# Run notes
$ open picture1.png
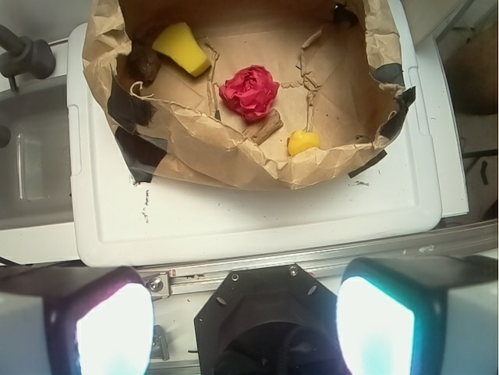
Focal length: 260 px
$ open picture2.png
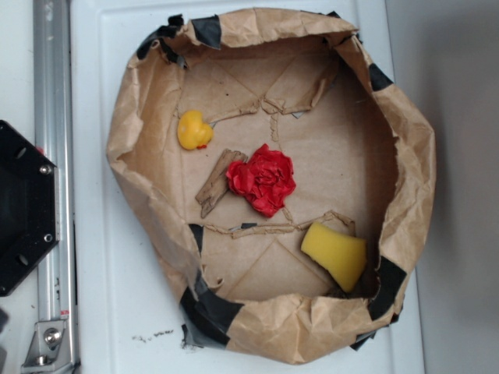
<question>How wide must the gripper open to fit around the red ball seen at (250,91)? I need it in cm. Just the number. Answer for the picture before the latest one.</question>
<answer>5.3</answer>
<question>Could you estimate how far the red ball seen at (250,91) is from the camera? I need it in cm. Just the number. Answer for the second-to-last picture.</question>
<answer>24.7</answer>
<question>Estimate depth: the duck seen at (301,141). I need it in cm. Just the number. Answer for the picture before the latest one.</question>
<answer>26.3</answer>
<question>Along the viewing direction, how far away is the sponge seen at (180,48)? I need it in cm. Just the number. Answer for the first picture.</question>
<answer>26.3</answer>
